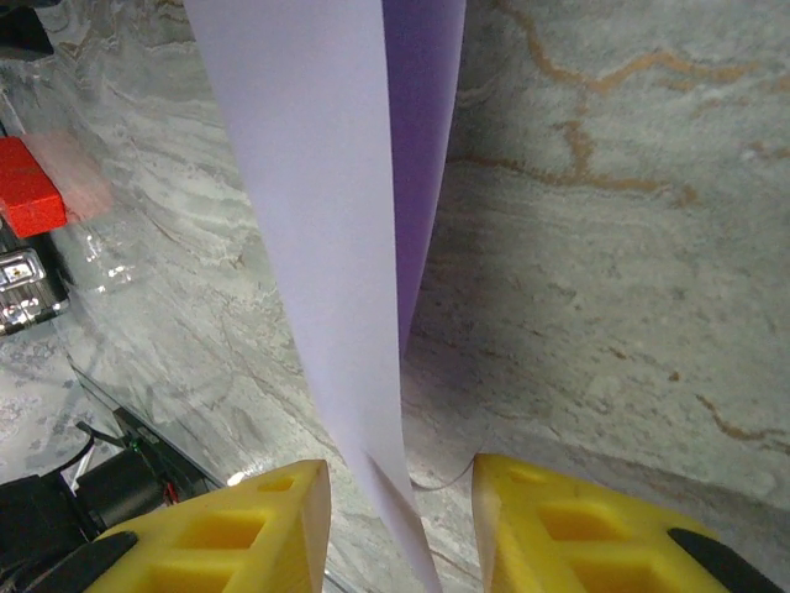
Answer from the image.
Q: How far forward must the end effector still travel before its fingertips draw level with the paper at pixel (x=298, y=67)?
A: 48 mm.
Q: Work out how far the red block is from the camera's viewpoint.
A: 299 mm.
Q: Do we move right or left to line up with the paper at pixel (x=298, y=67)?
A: Left.
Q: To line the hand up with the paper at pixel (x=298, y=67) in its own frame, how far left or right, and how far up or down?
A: Left: 23 mm; up: 73 mm.
